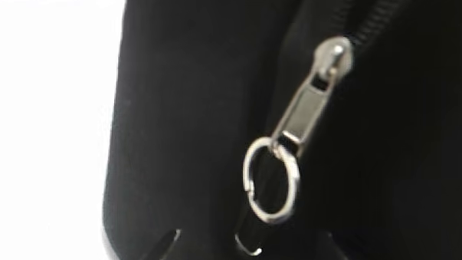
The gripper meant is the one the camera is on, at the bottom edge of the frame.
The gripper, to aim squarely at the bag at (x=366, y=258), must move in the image up.
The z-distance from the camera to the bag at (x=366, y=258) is 99 millimetres.
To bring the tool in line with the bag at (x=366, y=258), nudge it right.
